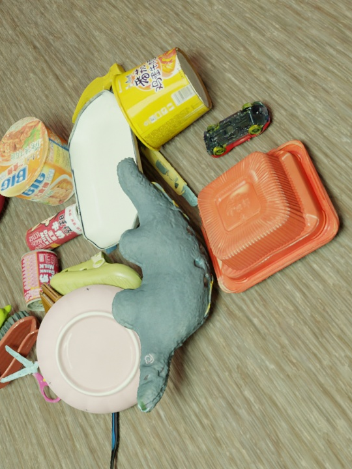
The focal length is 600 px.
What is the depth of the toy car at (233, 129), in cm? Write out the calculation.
Edge pixels: (205, 146), (269, 109)
True size ~ 10.9 cm
Apparent size = sqrt((269 - 205)**2 + (146 - 109)**2) = 74 px
Depth = focal length * true size / apparent size = 600 * 10.9 / 74 = 88.4 cm
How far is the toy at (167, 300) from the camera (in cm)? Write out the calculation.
Edge pixels: (150, 181), (142, 412)
True size ~ 32.1 cm
Apparent size = sqrt((150 - 142)**2 + (412 - 181)**2) = 231 px
Depth = focal length * true size / apparent size = 600 * 32.1 / 231 = 83.4 cm
